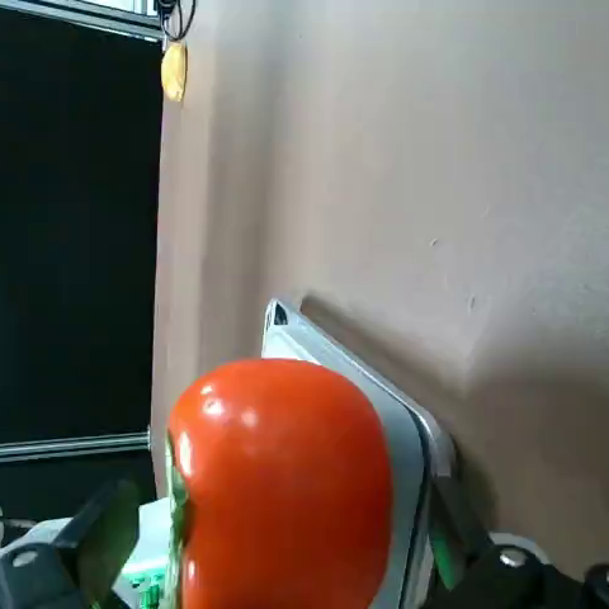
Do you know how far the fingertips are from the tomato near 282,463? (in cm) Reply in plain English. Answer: The separation between the fingertips and the tomato near 282,463 measures 3.2 centimetres.
